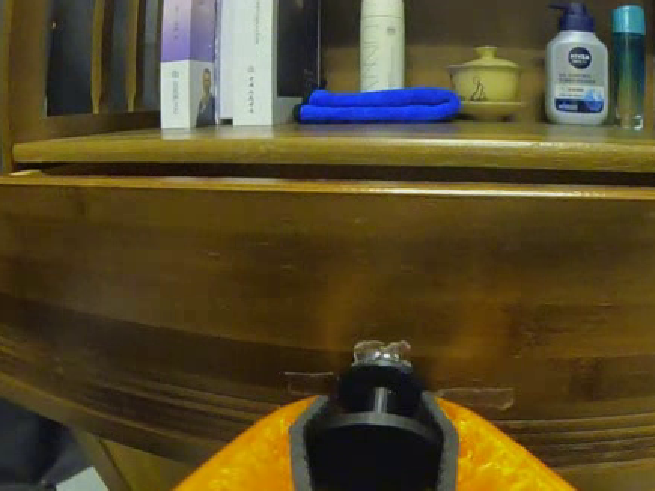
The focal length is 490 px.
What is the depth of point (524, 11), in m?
0.51
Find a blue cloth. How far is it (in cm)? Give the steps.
Location: (399, 97)
Edge pixels: (309, 99), (456, 96)
Size in the image = √((456 - 309)² + (99 - 96)²) = 147 px
True size ≈ 12.5 cm
Depth = focal length × true size / size in the image = 490 × 12.5 / 147 = 41.7 cm
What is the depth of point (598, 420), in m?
0.16
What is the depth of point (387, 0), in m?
0.44
